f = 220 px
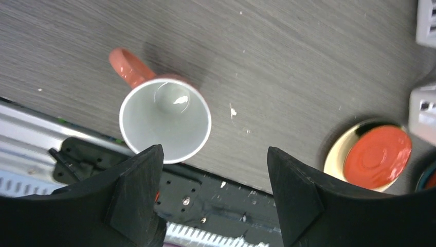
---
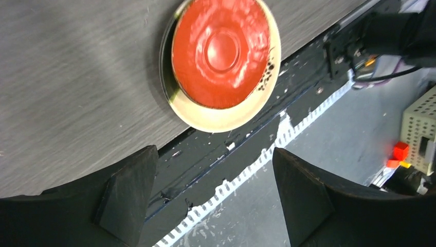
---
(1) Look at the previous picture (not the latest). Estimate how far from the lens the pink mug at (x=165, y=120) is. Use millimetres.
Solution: 291
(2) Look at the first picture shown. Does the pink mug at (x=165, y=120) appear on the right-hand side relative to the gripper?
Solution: No
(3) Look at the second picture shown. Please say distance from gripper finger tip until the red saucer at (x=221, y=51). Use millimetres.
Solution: 124
